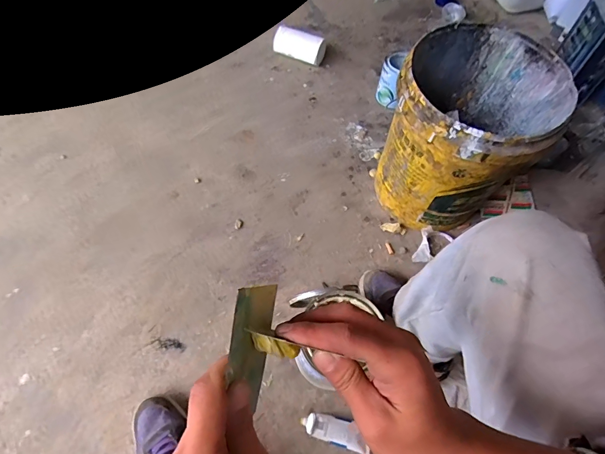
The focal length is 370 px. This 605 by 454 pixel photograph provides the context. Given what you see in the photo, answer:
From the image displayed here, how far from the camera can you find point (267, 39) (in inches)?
49.96

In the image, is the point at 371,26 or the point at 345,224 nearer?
the point at 345,224

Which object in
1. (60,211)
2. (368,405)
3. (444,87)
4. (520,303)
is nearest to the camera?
(368,405)

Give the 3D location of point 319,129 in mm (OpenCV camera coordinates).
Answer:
(52, -290, 1092)

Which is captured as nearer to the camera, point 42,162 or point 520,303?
point 520,303

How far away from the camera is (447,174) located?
70.9 centimetres

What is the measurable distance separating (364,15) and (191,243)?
1.111 metres

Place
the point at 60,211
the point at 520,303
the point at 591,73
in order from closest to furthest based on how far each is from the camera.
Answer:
the point at 520,303, the point at 60,211, the point at 591,73

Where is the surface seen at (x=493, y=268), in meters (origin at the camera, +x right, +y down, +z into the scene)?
(0.191, 0.041, 0.370)

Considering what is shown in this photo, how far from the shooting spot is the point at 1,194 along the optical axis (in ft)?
3.144

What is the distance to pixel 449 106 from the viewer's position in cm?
86.8

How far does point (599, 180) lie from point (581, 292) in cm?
59.7

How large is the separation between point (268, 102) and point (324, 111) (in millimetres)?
177

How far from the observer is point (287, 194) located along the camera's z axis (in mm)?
966

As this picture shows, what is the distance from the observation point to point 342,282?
0.827 m

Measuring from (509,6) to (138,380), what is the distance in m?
1.717

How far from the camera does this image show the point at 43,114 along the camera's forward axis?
3.623 ft

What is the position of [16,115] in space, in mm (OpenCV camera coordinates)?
(-852, -331, 1099)

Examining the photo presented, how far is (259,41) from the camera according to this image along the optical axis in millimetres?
1277

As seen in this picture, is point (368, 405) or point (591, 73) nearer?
point (368, 405)

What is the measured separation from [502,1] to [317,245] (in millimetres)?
1251

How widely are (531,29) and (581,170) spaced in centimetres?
84.3

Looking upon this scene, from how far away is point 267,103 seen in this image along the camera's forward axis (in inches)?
44.81
